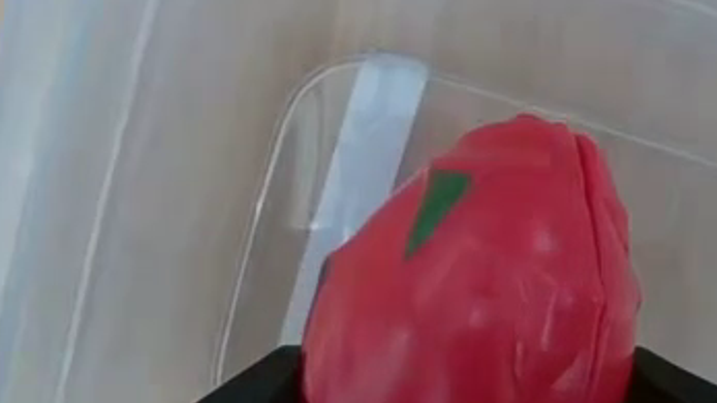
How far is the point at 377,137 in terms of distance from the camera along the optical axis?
12.4cm

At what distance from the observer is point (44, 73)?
0.128 meters

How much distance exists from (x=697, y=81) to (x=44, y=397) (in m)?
0.138

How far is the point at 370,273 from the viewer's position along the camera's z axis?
8.9 cm

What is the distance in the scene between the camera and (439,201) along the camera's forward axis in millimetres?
91

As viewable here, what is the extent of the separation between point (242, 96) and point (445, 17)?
0.039 metres

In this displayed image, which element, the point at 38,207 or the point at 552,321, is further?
the point at 38,207

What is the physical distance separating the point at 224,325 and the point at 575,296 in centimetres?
7.1

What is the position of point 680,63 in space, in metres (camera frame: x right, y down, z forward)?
(0.058, -0.025, 0.120)

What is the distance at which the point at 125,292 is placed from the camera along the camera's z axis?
130 millimetres

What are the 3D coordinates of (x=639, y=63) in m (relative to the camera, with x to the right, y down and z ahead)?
(0.051, -0.025, 0.120)

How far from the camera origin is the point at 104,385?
0.431 feet

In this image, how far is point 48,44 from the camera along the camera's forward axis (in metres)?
0.128

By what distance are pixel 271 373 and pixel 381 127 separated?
52 millimetres

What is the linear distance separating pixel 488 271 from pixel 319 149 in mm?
50

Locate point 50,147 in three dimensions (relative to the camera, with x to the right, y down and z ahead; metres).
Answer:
(-0.057, -0.010, 0.129)

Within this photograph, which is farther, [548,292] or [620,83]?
[620,83]

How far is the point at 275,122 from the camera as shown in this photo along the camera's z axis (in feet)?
0.412

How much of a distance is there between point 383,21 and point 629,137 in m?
0.049

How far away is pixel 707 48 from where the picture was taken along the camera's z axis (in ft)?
0.391
